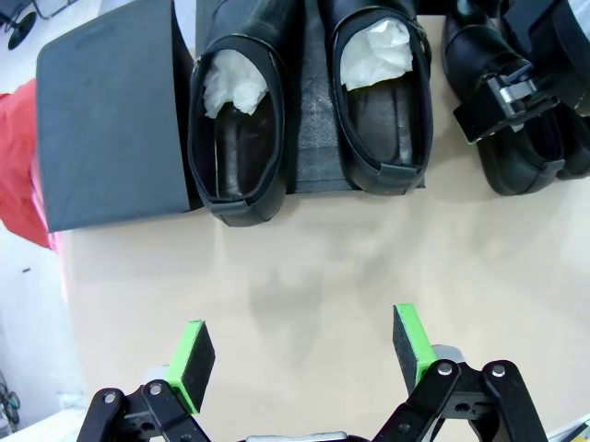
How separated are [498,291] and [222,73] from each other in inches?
14.25

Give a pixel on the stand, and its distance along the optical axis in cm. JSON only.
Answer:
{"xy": [106, 121], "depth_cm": 31.2}

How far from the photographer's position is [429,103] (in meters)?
0.215

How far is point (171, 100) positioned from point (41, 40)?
2553 millimetres

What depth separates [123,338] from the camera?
383 millimetres

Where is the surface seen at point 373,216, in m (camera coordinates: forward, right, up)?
(0.359, 0.083, 0.010)

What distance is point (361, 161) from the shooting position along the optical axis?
218 millimetres

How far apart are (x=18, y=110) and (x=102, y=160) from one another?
0.559 metres

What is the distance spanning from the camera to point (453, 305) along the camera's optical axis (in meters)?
0.340

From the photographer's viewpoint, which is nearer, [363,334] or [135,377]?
[363,334]

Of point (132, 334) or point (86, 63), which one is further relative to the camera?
point (132, 334)

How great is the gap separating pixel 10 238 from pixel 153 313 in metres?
1.937

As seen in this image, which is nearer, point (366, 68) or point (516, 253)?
point (366, 68)

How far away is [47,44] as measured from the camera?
300 millimetres

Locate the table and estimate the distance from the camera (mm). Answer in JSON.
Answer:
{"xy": [304, 267], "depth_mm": 364}

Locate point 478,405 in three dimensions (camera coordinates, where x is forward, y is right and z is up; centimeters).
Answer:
(8.7, 5.9, -5.9)

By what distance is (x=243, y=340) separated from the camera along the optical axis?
36.5cm

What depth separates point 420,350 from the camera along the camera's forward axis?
0.351 ft

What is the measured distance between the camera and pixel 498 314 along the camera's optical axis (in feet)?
1.087
